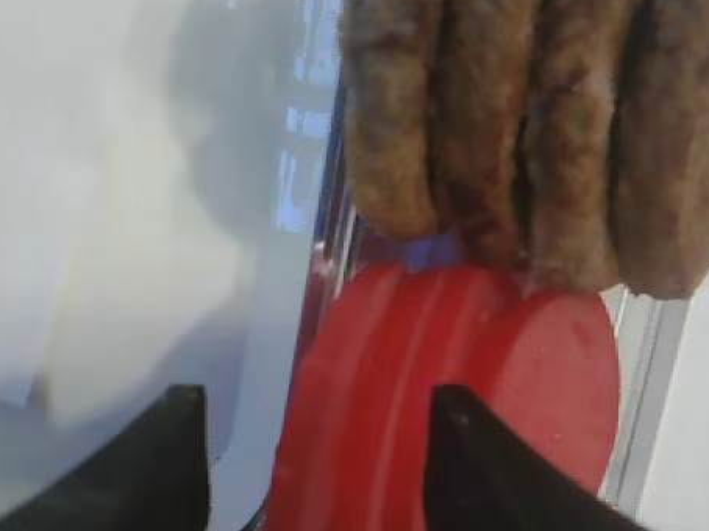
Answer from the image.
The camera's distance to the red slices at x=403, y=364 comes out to 15.6 cm.
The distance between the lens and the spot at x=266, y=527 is 13.9 cm.
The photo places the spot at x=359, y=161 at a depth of 14.1 cm.
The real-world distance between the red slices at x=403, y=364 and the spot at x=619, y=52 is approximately 7.4 cm.
